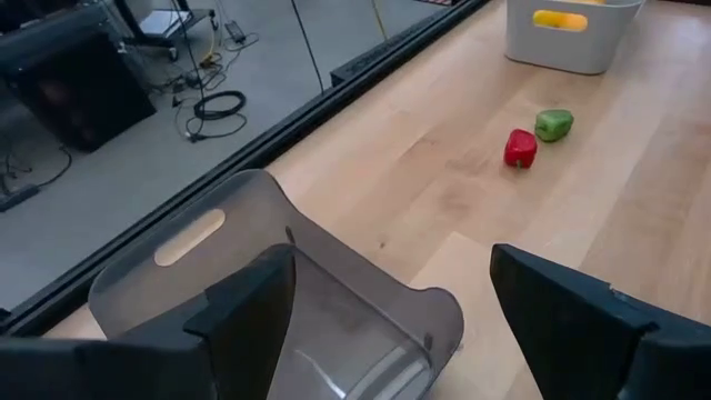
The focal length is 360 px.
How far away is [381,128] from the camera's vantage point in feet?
1.357

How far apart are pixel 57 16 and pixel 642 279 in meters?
2.537

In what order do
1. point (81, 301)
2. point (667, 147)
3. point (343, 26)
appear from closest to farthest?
1. point (81, 301)
2. point (667, 147)
3. point (343, 26)

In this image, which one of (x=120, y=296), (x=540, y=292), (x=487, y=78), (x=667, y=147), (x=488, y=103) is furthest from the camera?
(x=487, y=78)

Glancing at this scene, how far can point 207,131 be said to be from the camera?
1.972 m

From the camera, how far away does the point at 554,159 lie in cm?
34.8

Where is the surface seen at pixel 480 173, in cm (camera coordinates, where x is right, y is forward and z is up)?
(11.8, 34.8, 2.9)

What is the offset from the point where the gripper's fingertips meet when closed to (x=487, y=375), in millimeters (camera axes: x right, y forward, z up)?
(73, 122, -91)

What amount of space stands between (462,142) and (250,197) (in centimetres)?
22.6

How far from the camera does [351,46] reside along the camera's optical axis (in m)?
2.500

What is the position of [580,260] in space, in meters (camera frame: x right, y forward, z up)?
(0.171, 0.276, -0.043)

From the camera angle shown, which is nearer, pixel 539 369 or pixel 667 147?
pixel 539 369

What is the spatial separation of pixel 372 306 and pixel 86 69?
2244 mm

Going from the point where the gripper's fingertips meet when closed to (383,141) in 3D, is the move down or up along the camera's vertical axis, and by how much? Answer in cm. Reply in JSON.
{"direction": "up", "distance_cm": 8.8}

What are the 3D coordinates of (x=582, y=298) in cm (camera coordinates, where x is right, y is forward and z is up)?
(4.4, 7.0, -1.8)

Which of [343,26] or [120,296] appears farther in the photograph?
[343,26]

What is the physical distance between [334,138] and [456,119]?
0.139 m

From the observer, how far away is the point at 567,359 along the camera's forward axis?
0.074 meters

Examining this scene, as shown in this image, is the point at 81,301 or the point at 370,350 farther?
the point at 81,301

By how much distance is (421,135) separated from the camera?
397mm

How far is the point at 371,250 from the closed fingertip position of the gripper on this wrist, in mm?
197

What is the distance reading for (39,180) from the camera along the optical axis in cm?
185.6

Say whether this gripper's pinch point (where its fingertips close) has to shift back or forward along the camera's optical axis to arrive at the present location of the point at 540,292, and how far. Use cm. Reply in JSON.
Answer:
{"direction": "back", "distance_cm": 2.8}

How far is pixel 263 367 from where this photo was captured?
0.288 feet

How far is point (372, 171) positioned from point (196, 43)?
2.957m

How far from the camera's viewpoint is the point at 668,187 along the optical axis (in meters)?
0.310

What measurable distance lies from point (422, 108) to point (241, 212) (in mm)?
252
